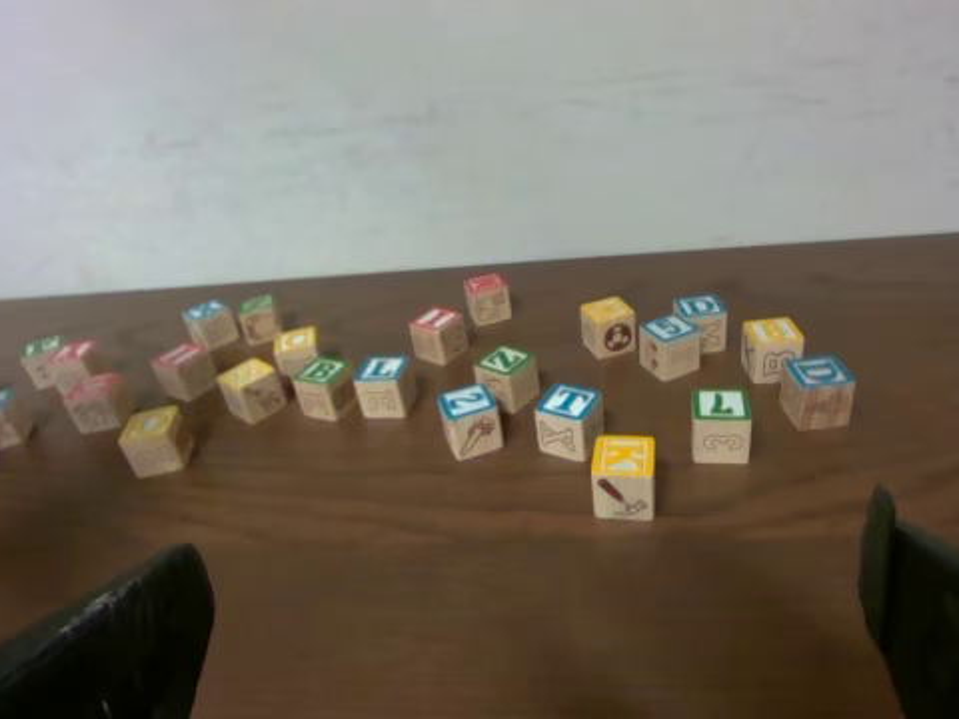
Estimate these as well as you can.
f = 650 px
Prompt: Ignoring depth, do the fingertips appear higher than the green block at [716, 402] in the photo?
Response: No

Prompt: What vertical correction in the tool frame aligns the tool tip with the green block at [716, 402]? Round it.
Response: Down 4 inches

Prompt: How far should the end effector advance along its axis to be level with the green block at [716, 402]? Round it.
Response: 9 inches

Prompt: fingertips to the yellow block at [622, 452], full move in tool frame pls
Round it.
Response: Right 2 inches; down 4 inches; forward 8 inches

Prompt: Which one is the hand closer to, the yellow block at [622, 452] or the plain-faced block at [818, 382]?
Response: The yellow block

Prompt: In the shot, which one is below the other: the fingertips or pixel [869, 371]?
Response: The fingertips

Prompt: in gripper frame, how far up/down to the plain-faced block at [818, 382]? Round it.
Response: Down 4 inches

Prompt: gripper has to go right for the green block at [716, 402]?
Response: Yes

